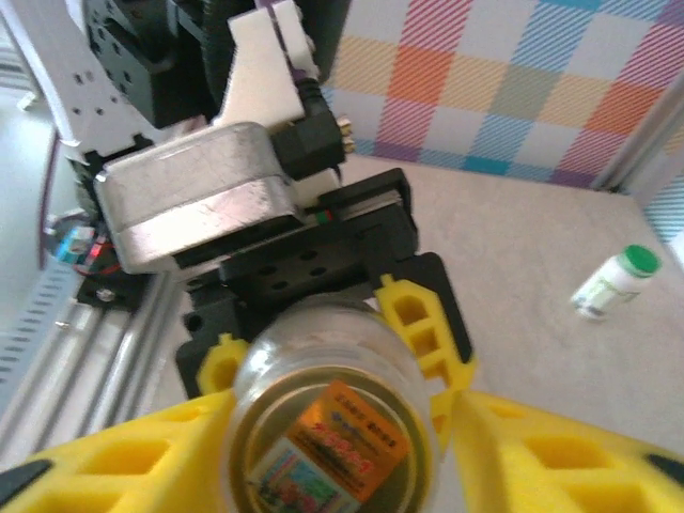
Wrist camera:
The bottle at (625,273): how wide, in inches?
2.0
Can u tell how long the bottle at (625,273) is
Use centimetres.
10.9
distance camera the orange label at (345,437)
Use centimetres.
7.4
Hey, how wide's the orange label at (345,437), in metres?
0.019
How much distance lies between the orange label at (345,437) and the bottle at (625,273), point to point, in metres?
0.525
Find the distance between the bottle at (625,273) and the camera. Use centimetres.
48.1
